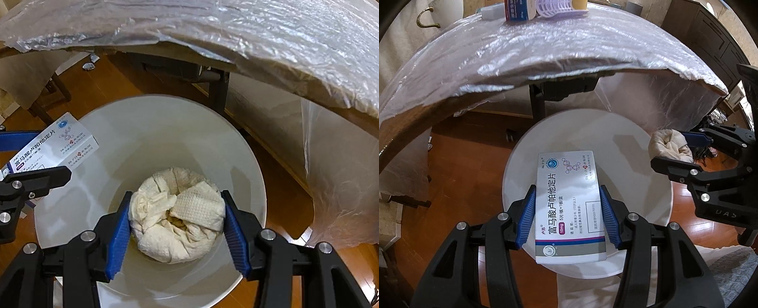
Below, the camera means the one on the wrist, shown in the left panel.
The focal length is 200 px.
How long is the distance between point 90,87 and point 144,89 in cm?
41.1

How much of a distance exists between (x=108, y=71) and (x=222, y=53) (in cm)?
143.3

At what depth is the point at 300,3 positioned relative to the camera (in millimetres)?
99

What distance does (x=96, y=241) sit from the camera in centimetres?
6.8

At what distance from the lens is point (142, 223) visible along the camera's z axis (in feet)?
0.307

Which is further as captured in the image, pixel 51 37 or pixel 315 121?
pixel 315 121

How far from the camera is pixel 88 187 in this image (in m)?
0.286

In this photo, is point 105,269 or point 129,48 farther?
point 129,48

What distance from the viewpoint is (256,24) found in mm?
82

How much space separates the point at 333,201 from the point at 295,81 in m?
0.469

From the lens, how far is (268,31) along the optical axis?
3.10 inches

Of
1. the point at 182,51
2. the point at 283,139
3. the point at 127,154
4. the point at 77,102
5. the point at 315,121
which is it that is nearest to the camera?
the point at 182,51

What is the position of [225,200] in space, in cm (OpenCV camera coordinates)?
(2.0, 2.5, 10.6)

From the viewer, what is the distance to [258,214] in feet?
0.628

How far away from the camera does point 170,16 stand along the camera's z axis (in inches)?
3.38

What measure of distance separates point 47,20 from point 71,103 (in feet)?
4.220

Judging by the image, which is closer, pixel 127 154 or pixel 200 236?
pixel 200 236

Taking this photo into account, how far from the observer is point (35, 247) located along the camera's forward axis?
57 mm

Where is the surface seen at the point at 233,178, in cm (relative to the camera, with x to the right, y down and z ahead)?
(5.1, 2.8, 23.0)

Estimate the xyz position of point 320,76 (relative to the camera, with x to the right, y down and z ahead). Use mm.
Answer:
(55, -31, 67)

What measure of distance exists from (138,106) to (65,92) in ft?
4.140

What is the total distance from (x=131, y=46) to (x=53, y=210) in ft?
0.765

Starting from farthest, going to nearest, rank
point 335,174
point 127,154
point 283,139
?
point 283,139 → point 335,174 → point 127,154
